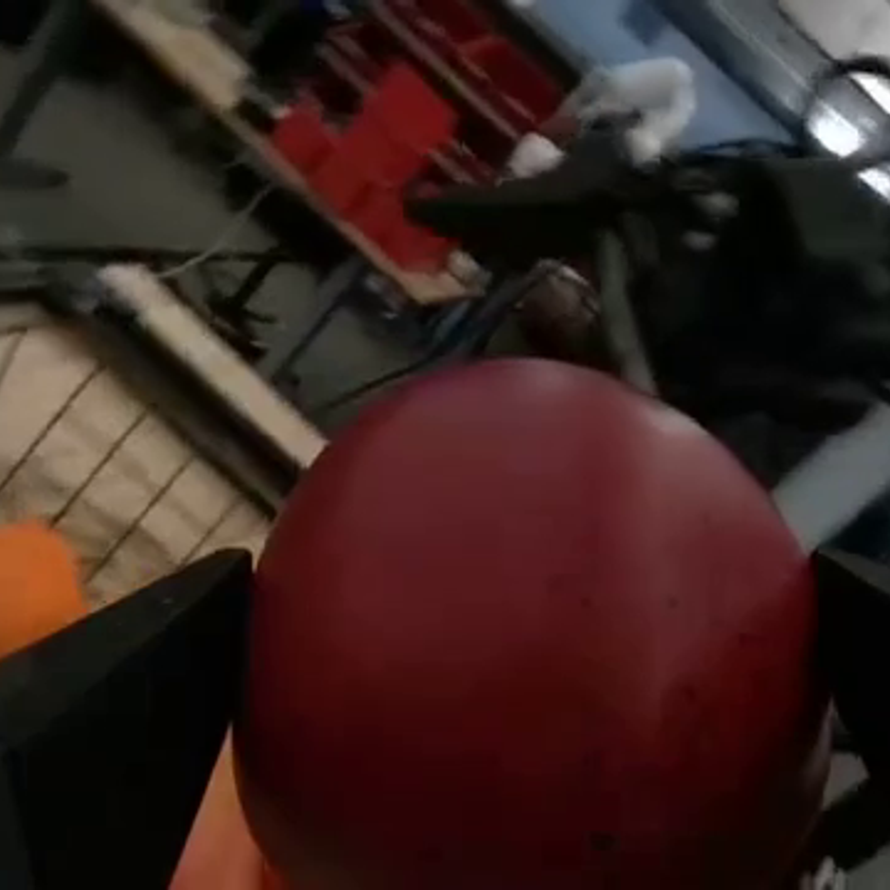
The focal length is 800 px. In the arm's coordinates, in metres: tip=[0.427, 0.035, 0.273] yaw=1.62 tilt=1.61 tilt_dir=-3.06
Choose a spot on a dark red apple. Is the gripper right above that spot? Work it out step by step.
Dark red apple: at (522, 629)
Where the gripper would land: (541, 591)
Gap right in the picture ≈ -0.009 m
Gap up in the picture ≈ -0.028 m
Picture right, in the arm's axes = (cos(yaw), sin(yaw)) = (cos(1.62), sin(1.62)) = (-0.049, 0.999)
Picture up, in the arm's axes = (-sin(yaw), cos(yaw)) = (-0.999, -0.049)
Move = gap right × picture right + gap up × picture up = -0.009 × (-0.049, 0.999) + (-0.028) × (-0.999, -0.049) = (0.028, -0.008) m
Goal = tip + move = (0.427, 0.035) + (0.028, -0.008) = (0.455, 0.027) m
Distance to move = √(0.028² + (-0.008)²) = 0.029 m
Lined up (within 0.02 m)? 0.029 ≥ 0.02, so no
